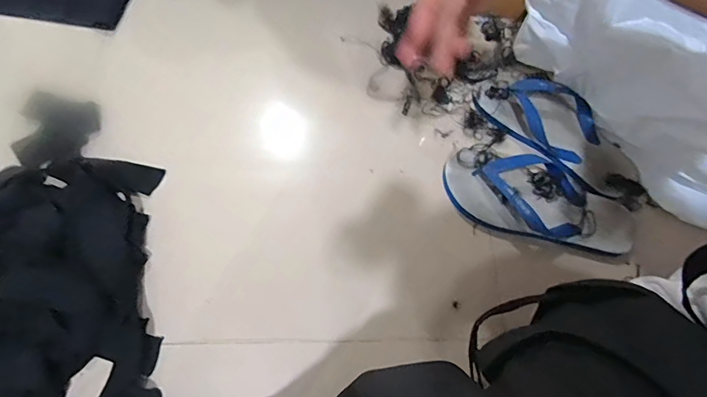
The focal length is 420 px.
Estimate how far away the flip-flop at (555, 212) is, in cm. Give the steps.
Endpoints: (441, 177), (634, 222)
Physical size ≈ 27.3 cm
Size in pixels = √((634 − 441)² + (222 − 177)²) = 198 px
Depth = focal length × physical size / size in pixels = 420 × 27.3 / 198 = 57.9 cm
